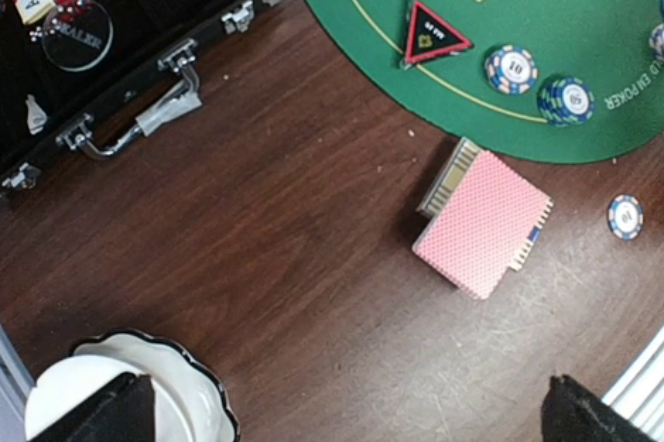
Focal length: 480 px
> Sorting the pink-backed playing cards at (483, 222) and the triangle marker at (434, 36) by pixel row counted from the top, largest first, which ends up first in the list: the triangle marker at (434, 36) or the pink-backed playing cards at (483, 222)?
the pink-backed playing cards
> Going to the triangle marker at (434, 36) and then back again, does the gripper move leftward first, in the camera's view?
no
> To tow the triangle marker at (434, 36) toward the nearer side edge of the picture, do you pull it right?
yes
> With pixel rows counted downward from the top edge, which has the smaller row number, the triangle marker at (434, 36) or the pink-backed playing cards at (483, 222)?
the triangle marker
